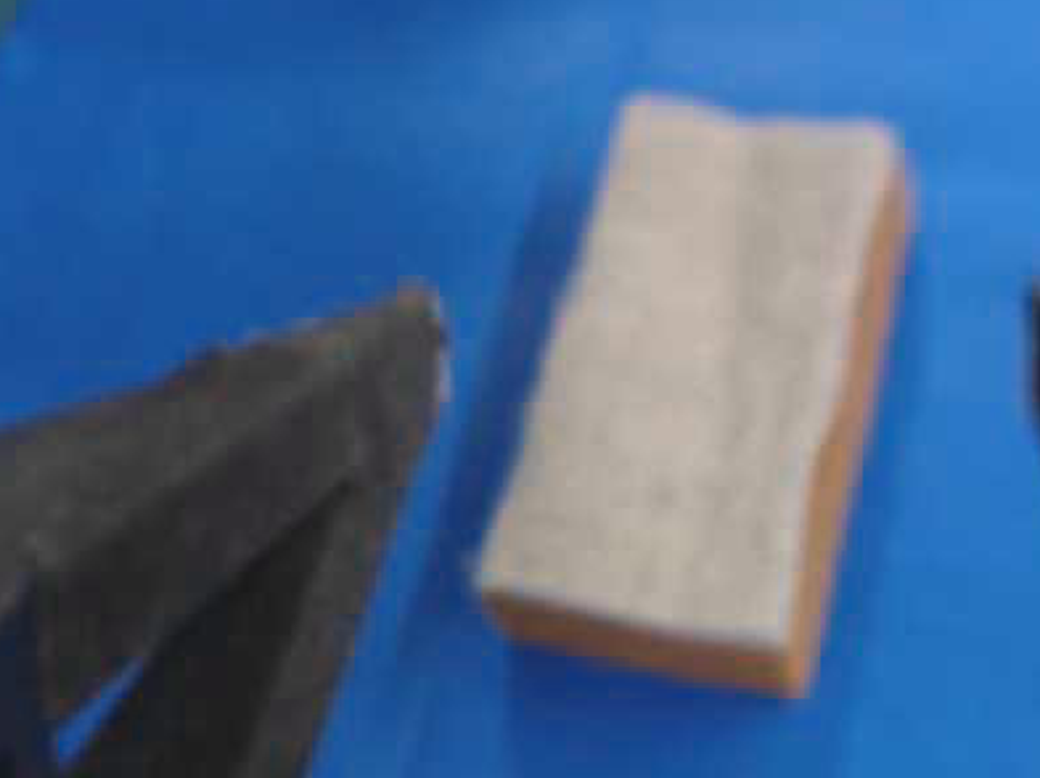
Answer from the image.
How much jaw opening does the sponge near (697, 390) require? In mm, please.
62 mm

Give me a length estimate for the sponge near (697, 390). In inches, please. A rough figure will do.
4 in

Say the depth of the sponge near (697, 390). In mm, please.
279 mm

